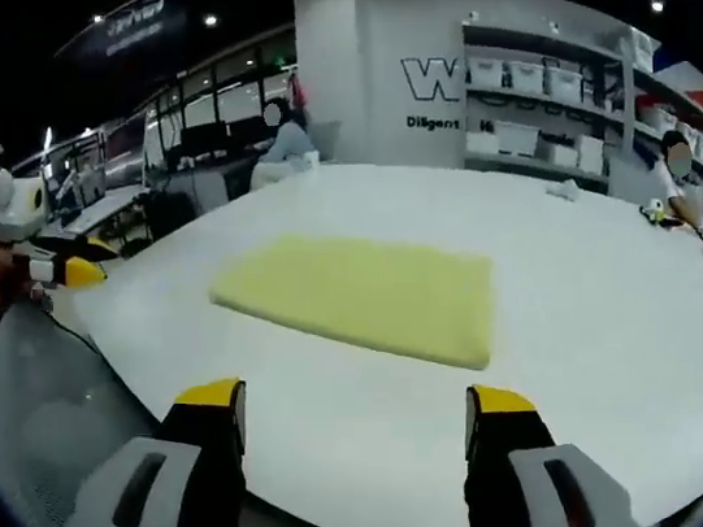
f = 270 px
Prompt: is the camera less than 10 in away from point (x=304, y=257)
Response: no

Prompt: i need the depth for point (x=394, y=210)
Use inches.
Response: 24.7

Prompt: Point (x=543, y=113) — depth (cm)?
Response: 185.6

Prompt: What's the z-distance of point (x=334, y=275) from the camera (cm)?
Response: 40.1

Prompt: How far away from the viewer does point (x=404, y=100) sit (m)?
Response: 2.348

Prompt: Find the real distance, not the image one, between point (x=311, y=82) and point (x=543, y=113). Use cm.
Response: 233.3

